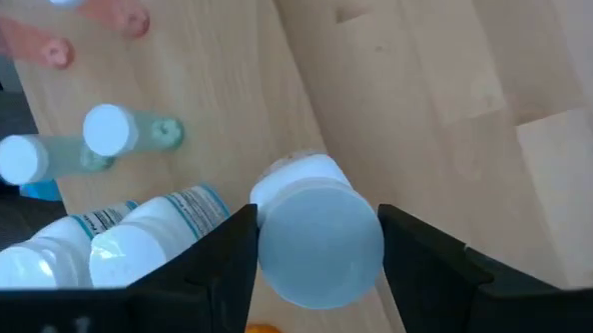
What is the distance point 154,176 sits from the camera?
228mm

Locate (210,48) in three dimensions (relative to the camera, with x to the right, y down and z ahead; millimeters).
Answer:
(-58, -79, 216)

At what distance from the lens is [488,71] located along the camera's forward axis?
9.06 inches

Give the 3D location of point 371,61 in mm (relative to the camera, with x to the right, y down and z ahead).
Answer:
(56, -79, 243)

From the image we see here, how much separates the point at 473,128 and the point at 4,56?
1.015ft

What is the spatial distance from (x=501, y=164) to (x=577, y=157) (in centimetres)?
4.9

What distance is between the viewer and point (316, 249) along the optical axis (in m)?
0.096

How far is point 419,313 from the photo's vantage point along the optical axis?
0.082 metres

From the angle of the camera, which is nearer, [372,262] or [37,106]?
[372,262]

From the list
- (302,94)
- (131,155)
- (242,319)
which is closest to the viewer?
(242,319)

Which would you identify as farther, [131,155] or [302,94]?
[131,155]

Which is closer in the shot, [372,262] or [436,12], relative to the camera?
[372,262]

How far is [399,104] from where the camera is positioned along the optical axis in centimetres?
24.2

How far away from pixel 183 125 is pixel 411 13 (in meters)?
0.183

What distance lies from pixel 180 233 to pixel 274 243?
8.0cm

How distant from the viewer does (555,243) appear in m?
0.231

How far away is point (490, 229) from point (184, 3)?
269mm

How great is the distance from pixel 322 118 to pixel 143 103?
130 millimetres

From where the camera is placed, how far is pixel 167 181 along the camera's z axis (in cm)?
22.6

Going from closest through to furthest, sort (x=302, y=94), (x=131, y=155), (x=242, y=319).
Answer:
(x=242, y=319) < (x=302, y=94) < (x=131, y=155)

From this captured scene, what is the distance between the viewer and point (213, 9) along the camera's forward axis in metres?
0.214

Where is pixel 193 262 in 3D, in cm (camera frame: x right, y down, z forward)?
(-2.0, 1.9, 6.4)

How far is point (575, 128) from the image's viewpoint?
0.224m
